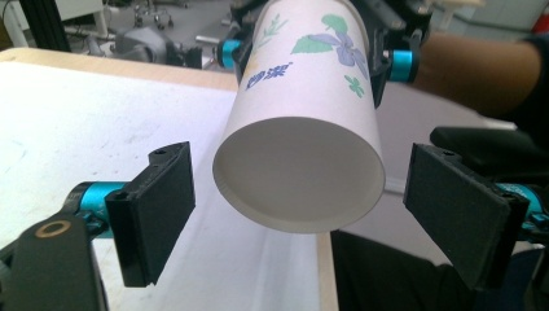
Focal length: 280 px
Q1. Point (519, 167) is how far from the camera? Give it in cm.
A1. The depth is 32 centimeters.

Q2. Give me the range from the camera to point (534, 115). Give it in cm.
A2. Close to 29 centimeters.

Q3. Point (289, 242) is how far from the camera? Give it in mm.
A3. Close to 244 millimeters.

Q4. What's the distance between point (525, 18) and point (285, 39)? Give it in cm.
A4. Best guess: 568 centimeters.

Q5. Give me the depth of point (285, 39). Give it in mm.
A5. That's 119 millimeters.

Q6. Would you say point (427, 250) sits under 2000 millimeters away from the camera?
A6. Yes

